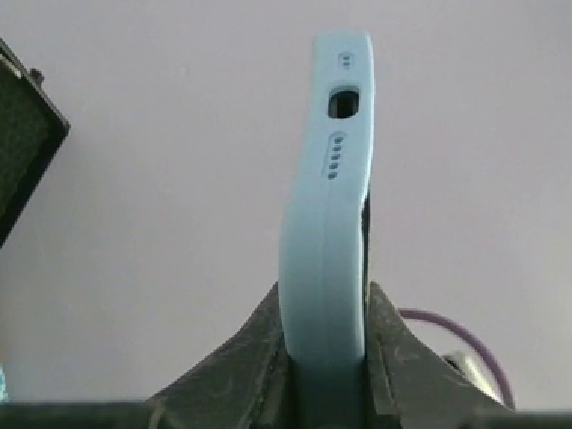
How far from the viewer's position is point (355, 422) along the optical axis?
10.4 centimetres

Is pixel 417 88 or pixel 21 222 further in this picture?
pixel 417 88

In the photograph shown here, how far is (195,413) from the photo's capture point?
7.6cm

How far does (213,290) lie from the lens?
813mm

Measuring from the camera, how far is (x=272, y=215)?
82.8cm

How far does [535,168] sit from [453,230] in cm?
14.7

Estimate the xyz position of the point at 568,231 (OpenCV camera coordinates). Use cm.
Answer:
(38.8, 2.4, 85.9)

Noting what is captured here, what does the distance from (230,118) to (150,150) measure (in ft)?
0.349

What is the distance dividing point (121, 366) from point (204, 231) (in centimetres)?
18.8

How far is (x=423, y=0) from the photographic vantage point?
86.5 cm

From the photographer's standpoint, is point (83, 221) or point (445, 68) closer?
point (83, 221)

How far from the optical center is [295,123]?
0.839m

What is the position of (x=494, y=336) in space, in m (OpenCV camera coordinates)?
(0.277, 0.161, 0.840)

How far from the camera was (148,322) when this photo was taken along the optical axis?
80.2 cm

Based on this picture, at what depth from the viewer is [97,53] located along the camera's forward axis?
0.818 meters

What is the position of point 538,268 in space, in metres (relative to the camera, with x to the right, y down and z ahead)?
(0.342, 0.072, 0.851)

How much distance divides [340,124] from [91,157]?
0.742 meters

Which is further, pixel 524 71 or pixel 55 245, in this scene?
pixel 524 71

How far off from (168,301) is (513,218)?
46.3 cm

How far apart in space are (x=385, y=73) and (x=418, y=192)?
0.164 m

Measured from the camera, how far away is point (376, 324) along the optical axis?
0.364 ft
